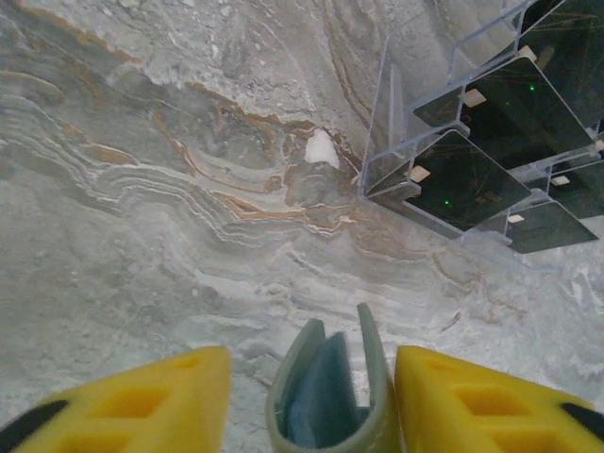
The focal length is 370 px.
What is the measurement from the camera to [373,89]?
20.5 centimetres

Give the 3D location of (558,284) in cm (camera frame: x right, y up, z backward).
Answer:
(24.4, -5.6, -35.6)

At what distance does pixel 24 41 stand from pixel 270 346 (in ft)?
0.454

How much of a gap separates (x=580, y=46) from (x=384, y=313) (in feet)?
0.511

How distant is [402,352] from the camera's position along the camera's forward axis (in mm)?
86

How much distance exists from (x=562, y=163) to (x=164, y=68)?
223mm

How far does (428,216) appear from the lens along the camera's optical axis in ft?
0.683

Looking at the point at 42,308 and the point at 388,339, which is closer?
the point at 42,308

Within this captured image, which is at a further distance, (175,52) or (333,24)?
(333,24)

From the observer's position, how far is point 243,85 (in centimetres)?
15.6

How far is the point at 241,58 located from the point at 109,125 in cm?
6.2

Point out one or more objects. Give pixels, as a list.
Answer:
- clear plastic rack (382, 122)

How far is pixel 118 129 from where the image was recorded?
12.7 centimetres

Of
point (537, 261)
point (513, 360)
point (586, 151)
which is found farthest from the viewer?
point (537, 261)

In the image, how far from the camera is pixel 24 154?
111 mm

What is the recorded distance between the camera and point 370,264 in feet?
0.656

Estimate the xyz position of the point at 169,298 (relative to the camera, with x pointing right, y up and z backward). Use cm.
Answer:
(-5.0, -2.6, -13.6)

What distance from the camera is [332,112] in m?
0.186
